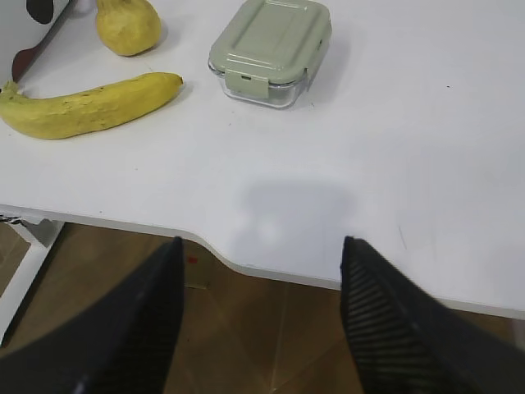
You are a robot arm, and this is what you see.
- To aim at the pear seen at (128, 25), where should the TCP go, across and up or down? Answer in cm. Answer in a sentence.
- Move 14.3 cm to the left and 4.4 cm up to align with the pear seen at (128, 25).
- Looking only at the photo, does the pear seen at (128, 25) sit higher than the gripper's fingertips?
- Yes.
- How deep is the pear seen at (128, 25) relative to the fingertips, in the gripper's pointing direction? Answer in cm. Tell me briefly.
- About 39.9 cm.
